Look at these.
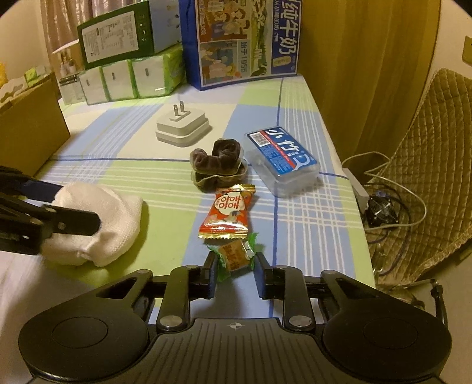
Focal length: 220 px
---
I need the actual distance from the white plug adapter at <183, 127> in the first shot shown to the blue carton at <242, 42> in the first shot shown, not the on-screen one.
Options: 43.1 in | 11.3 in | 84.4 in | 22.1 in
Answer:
11.3 in
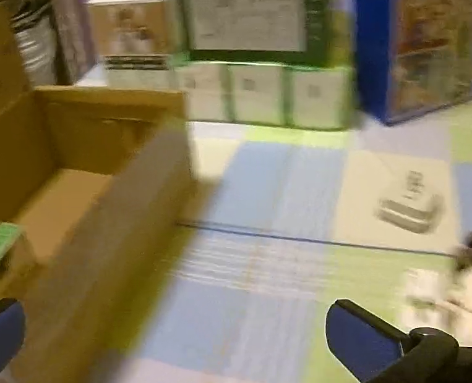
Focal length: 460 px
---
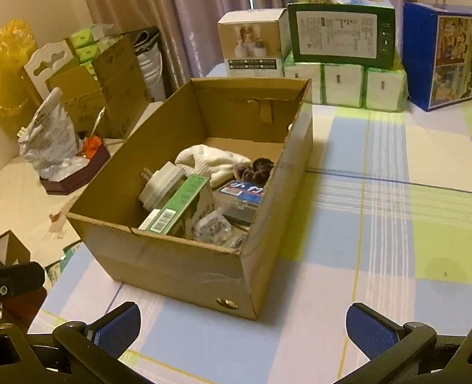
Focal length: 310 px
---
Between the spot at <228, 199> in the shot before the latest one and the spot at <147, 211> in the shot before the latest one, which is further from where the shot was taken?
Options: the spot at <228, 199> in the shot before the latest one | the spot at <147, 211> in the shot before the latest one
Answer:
the spot at <228, 199> in the shot before the latest one
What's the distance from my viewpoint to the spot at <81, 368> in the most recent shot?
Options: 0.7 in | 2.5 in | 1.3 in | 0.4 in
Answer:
2.5 in
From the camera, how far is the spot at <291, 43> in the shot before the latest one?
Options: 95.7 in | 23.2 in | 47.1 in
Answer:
23.2 in
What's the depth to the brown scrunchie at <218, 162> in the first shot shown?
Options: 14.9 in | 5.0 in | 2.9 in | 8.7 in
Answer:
8.7 in
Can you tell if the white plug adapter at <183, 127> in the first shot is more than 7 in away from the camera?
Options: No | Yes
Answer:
Yes
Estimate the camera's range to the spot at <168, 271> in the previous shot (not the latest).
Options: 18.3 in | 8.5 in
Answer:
18.3 in
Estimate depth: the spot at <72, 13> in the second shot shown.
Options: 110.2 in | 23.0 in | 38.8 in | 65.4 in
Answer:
65.4 in
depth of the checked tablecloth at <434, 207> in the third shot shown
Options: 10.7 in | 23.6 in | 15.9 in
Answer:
15.9 in
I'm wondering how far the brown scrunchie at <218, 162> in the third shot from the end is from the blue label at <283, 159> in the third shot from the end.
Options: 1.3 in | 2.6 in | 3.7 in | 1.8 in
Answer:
2.6 in
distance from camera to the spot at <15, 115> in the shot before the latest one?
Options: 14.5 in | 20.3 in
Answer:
20.3 in
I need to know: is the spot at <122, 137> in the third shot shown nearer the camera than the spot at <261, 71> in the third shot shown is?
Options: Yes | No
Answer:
No
